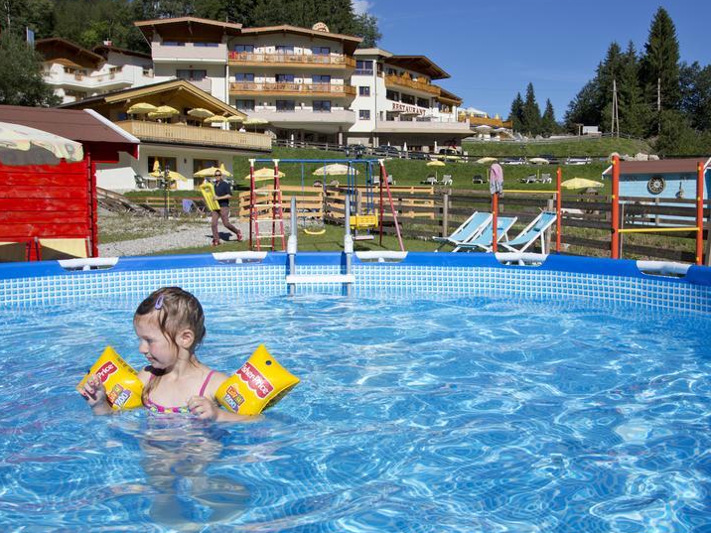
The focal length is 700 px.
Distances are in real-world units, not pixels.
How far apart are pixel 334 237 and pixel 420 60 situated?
48.8 m

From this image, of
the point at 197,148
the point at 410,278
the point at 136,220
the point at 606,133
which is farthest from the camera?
the point at 606,133

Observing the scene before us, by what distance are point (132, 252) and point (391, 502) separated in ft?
33.8

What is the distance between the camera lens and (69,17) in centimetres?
8188

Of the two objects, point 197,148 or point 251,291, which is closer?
point 251,291

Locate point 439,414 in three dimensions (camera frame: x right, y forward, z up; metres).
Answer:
(0.53, 4.45, -0.94)

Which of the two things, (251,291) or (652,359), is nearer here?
(652,359)

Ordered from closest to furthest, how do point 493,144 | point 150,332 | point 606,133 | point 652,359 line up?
point 150,332, point 652,359, point 493,144, point 606,133

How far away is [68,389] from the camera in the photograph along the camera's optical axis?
16.6 feet

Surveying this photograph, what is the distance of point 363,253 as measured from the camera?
8.83 m

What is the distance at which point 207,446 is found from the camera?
3.70 m

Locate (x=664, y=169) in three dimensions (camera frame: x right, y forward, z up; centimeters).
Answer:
(1005, 2220, 317)

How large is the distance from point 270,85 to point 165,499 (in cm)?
4992

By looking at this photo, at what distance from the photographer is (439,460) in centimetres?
372

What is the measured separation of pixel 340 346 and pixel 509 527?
3.40m

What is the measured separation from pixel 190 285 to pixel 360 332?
3.01 metres

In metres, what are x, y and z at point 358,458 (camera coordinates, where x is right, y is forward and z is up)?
(0.02, 3.80, -1.03)

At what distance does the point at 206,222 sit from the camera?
62.5 ft

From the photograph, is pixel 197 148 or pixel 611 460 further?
pixel 197 148

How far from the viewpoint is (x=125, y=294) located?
341 inches

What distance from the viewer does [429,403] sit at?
4.67 meters

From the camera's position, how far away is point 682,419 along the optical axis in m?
4.21

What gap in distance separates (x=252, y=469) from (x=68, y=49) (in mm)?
59550
